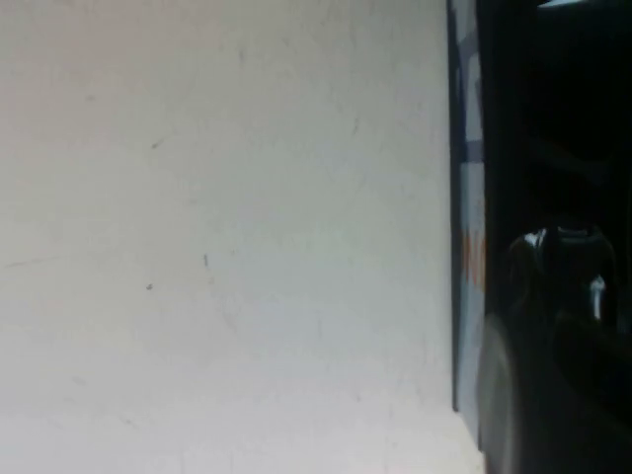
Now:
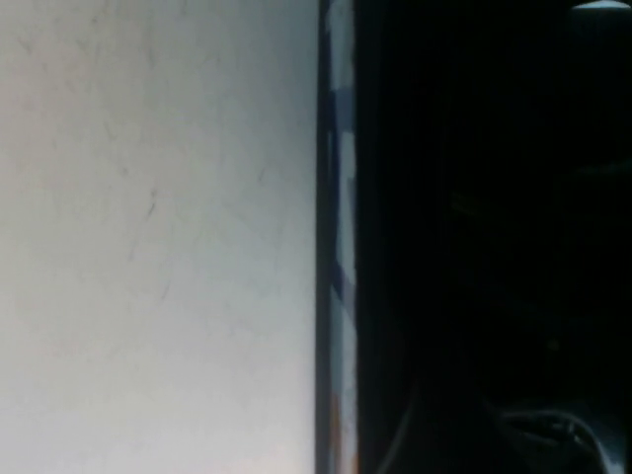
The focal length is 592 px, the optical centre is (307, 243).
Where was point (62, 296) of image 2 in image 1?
[302, 182]
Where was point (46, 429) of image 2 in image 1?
[295, 264]
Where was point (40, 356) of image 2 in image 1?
[291, 220]
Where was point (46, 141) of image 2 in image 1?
[292, 93]
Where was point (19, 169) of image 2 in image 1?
[278, 110]
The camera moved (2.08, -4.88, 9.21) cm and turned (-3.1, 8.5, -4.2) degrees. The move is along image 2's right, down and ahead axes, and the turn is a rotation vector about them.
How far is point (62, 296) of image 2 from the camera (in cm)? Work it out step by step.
Match in image 1: (302, 182)
Lens distortion: small
Without the rotation = (302, 182) rotated by (3.1, -8.5, 4.2) degrees = (219, 145)
Disparity in x = 219 - 62 = 157 px
Pixels from centre = 219 - 307 = -88 px
Depth = (focal length · move right - pixels from centre · move ahead) / disparity = (592 · 2.08 - (-88) · 9.21) / 157 = (1231.36 - (-810.48)) / 157 = 2041.84 / 157 = 13.0 cm
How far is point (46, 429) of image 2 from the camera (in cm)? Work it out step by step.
Match in image 1: (295, 264)
Lens distortion: small
Without the rotation = (295, 264) rotated by (3.1, -8.5, 4.2) degrees = (206, 228)
Disparity in y = 228 - 429 = -201 px
Pixels from centre = 228 - 243 = -15 px
Depth = (focal length · move down - pixels from centre · move ahead) / disparity = (592 · (-4.88) - (-15) · 9.21) / (-201) = (-2888.96 - (-138.15)) / (-201) = -2750.81 / (-201) = 13.7 cm
